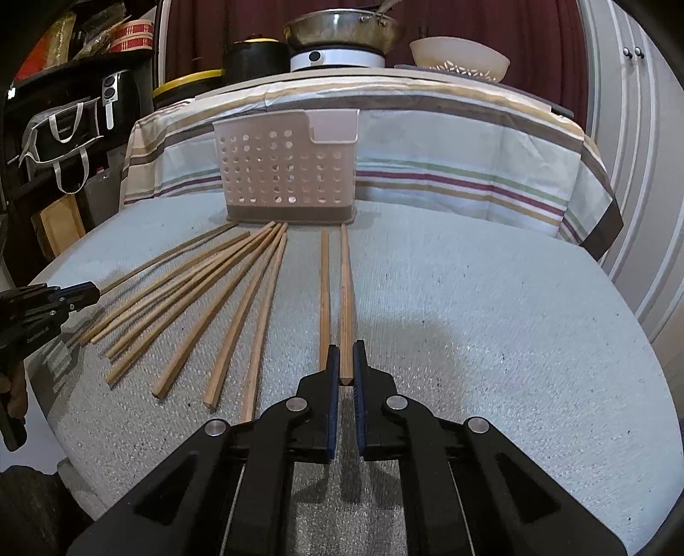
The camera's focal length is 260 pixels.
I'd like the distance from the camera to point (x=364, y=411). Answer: Roughly 72 mm.
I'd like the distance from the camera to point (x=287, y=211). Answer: Roughly 322 mm.
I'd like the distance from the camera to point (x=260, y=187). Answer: Roughly 307 mm.
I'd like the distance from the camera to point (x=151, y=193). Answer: Roughly 629 mm.
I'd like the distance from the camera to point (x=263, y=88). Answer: Roughly 419 mm.
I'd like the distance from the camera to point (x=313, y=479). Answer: Roughly 104 mm.
